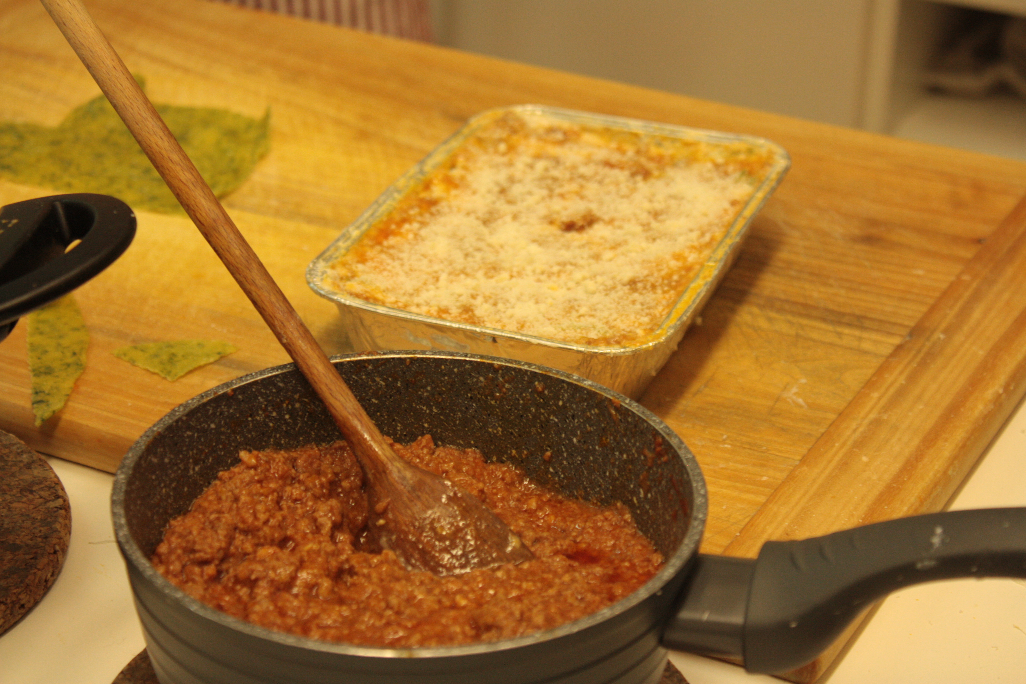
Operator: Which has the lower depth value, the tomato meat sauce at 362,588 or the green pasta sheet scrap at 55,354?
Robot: The tomato meat sauce
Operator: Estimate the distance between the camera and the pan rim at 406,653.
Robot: About 46.7 centimeters
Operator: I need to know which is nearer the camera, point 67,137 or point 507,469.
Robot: Point 507,469
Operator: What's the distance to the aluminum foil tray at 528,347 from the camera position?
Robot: About 64.7 centimeters
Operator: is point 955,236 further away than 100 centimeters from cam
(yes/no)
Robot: No
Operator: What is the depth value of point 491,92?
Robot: About 98.1 centimeters
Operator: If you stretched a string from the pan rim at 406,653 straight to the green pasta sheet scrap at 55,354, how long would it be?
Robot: About 33.6 centimeters
